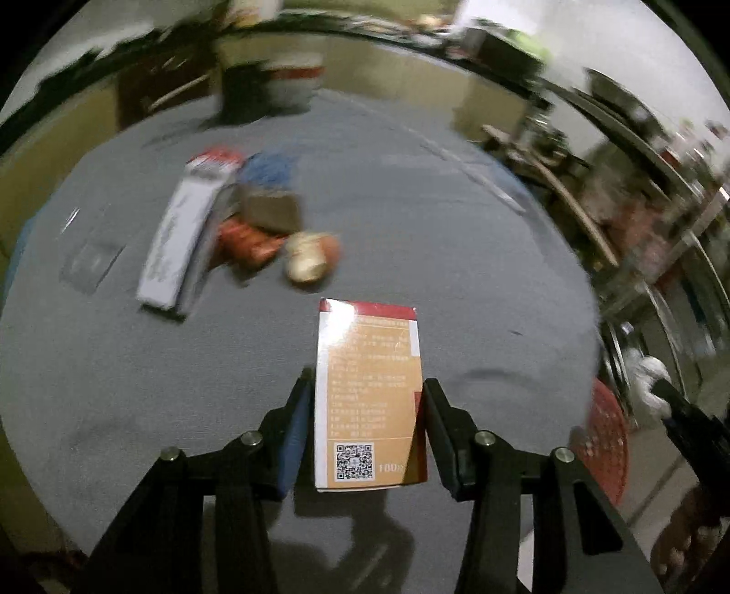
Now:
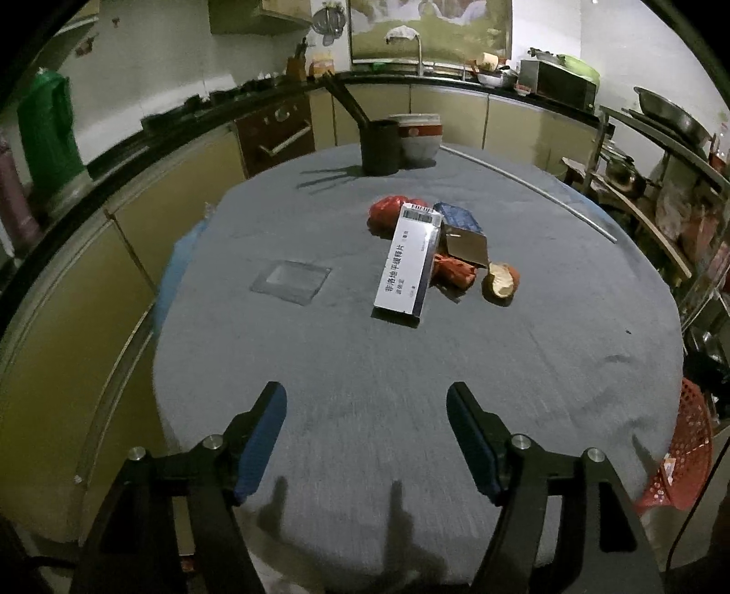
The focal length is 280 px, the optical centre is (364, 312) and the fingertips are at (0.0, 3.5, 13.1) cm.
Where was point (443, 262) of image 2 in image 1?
[226, 234]
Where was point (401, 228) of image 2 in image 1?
[182, 192]
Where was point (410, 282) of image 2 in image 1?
[175, 266]
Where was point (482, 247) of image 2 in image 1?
[293, 210]
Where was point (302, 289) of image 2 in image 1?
[93, 274]
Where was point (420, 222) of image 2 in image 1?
[204, 183]
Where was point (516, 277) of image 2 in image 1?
[332, 253]
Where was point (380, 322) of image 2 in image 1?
[143, 319]
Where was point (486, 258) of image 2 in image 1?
[299, 224]
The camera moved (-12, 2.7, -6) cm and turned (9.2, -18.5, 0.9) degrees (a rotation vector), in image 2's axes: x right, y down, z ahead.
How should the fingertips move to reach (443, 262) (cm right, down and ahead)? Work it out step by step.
Match in image 1: (226, 234)
Lens distortion: too large to triangulate
Depth ≈ 28.3 cm
Right of the camera ≈ 8.3 cm
Down from the camera ≈ -5.3 cm
Offset = (right, down, depth) − fingertips = (8.3, -5.3, 28.3) − (0.0, 3.5, 13.1) = (8.3, -8.8, 15.2) cm
Between the fingers? no
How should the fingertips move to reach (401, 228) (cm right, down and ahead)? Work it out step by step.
Match in image 1: (182, 192)
Lens distortion: too large to triangulate
Depth ≈ 28.1 cm
Right of the camera ≈ 3.9 cm
Down from the camera ≈ -8.8 cm
Offset = (right, down, depth) − fingertips = (3.9, -8.8, 28.1) − (0.0, 3.5, 13.1) = (3.9, -12.3, 15.0) cm
Between the fingers? no
